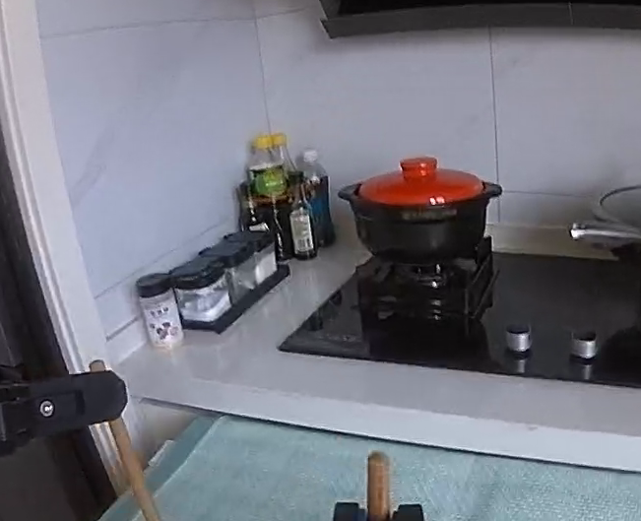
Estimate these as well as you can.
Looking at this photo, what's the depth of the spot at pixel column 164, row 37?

about 98.4cm

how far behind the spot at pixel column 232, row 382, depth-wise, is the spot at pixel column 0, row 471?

about 34.5cm

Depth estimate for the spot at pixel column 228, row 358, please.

about 87.2cm

